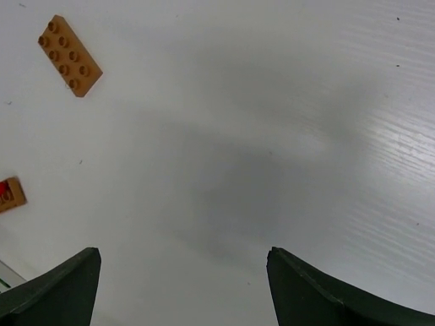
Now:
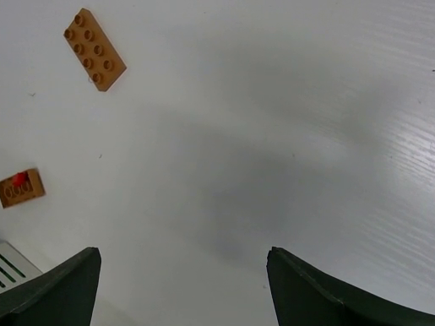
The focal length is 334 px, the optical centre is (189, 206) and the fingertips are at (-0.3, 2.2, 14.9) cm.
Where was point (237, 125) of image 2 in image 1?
[218, 125]
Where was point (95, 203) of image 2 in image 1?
[78, 210]
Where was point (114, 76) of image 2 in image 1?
[90, 81]
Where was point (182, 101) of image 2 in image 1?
[160, 104]
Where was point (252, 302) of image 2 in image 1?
[241, 301]
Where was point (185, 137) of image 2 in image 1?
[166, 139]
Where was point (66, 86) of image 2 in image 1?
[43, 93]
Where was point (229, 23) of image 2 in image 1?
[202, 25]
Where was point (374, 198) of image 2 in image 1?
[350, 190]
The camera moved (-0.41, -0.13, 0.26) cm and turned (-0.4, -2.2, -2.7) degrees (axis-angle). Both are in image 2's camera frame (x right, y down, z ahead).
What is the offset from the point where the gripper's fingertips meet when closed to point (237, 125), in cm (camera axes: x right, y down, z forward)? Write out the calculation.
Same point in image 1: (218, 125)
Lens distortion: small
Corrected for the turn = (218, 125) rotated by (0.4, 2.2, 2.7) degrees = (235, 124)
Parallax in x = 235 − 237 = -2 px, too small to triangulate
Estimated depth ≈ 25.2 cm
Right of the camera = (x − centre x) × depth / focal length = (237 − 189) × 25.2 / 334 = 3.6 cm
Down from the camera = (y − centre y) × depth / focal length = (125 − 206) × 25.2 / 334 = -6.1 cm
Offset = (right, down, depth) − fingertips = (3.6, -6.1, 25.2) − (-0.3, 2.2, 14.9) = (3.9, -8.3, 10.3) cm
Between the fingers? no
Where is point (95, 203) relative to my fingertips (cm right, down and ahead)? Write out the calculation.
Same point in image 1: (78, 210)
Lens distortion: small
Corrected for the turn = (78, 210) rotated by (0.4, 2.2, 2.7) degrees = (92, 203)
Parallax in x = 92 − 95 = -3 px, too small to triangulate
Estimated depth ≈ 33.4 cm
Right of the camera = (x − centre x) × depth / focal length = (95 − 189) × 33.4 / 334 = -9.4 cm
Down from the camera = (y − centre y) × depth / focal length = (203 − 206) × 33.4 / 334 = -0.3 cm
Offset = (right, down, depth) − fingertips = (-9.4, -0.3, 33.4) − (-0.3, 2.2, 14.9) = (-9.1, -2.5, 18.5) cm
Between the fingers? no
